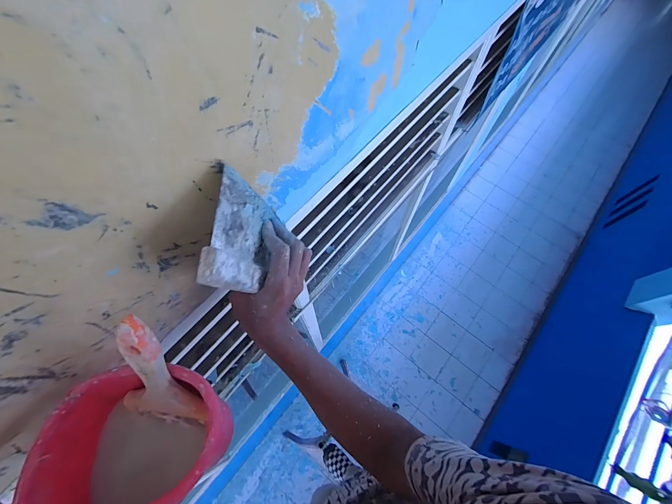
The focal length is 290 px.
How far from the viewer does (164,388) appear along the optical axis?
27.2cm

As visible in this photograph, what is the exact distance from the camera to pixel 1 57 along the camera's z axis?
13.3 cm

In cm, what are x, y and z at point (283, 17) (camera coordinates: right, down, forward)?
(-4.2, -18.9, 23.5)

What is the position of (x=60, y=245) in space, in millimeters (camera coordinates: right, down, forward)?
(-192, -4, 203)

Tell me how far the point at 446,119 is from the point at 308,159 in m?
0.756

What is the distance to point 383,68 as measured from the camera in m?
0.401

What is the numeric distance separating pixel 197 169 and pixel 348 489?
0.631 metres

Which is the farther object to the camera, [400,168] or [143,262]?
[400,168]

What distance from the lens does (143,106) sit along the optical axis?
0.192 m

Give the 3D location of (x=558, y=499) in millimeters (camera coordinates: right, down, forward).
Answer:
(163, 182, 214)

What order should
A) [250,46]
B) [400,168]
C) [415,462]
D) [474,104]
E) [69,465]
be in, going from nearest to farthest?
1. [250,46]
2. [69,465]
3. [415,462]
4. [400,168]
5. [474,104]

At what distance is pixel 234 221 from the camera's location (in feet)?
0.956

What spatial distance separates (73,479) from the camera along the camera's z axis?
0.267 metres

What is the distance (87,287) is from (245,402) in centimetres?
186.0

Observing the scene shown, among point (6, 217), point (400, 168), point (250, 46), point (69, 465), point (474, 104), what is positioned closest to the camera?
point (6, 217)

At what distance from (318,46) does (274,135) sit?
9.3 centimetres

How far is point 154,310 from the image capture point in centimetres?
32.2

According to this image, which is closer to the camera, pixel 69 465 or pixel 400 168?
pixel 69 465

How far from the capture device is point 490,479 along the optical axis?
275 millimetres

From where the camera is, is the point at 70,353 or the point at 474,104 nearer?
the point at 70,353

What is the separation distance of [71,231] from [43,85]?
3.77 inches

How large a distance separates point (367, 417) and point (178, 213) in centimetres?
34.6

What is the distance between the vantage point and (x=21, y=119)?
0.495 feet
